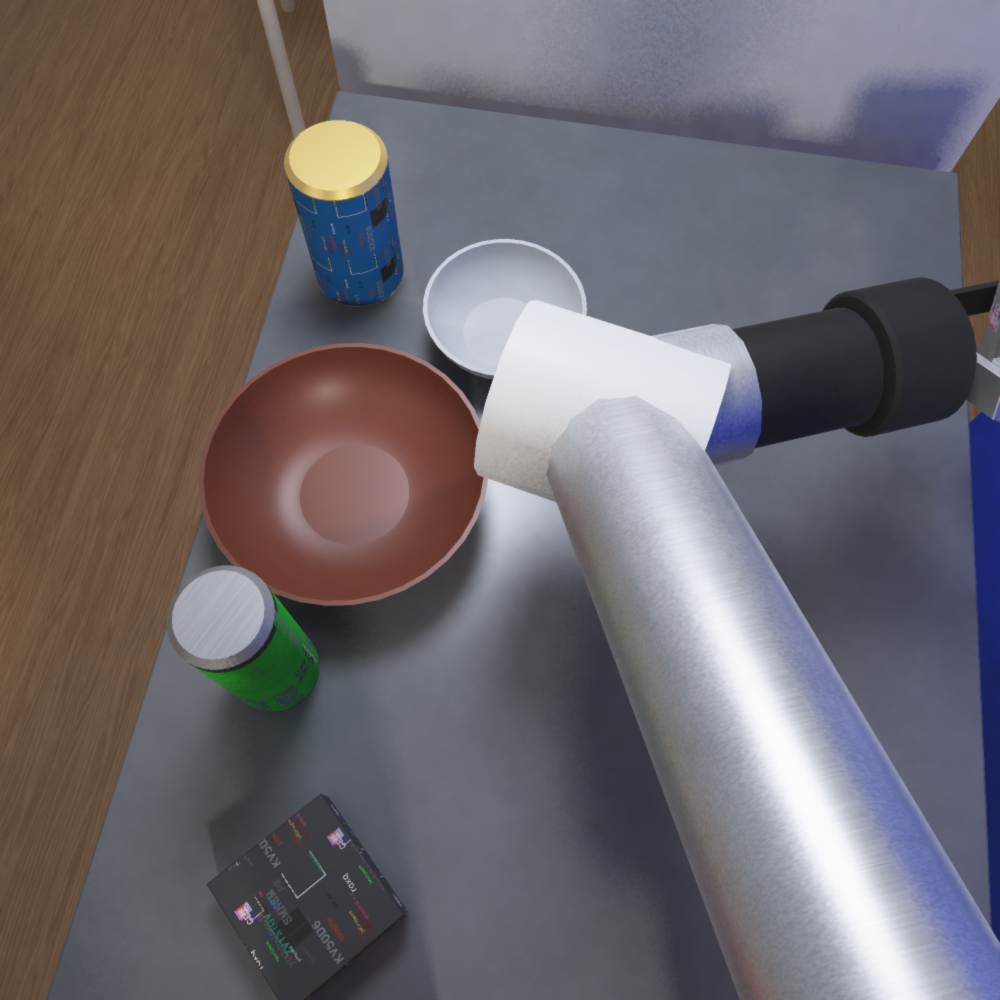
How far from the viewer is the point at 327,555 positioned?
0.583 meters

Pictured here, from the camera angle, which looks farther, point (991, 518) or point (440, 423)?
point (991, 518)

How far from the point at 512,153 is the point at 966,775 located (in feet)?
1.834

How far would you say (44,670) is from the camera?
139.6 cm

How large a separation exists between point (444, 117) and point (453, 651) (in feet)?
1.479

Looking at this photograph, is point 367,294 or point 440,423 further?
point 367,294

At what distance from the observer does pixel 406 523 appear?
59.2cm

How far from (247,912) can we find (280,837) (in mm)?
41

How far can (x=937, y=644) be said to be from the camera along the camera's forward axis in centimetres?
56.8

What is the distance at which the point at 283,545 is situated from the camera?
58.0cm

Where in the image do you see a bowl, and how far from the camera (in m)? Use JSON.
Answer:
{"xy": [342, 474], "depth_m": 0.606}

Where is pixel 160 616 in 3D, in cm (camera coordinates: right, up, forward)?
(-55.0, -18.9, 143.2)

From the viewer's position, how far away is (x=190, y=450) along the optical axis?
1.547m

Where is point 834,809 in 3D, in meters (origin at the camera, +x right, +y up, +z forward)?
(0.095, -0.088, 0.250)

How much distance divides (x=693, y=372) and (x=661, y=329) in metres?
0.259

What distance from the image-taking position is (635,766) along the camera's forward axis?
53.8 centimetres

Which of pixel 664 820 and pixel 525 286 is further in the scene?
pixel 525 286

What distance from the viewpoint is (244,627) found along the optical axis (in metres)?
0.432
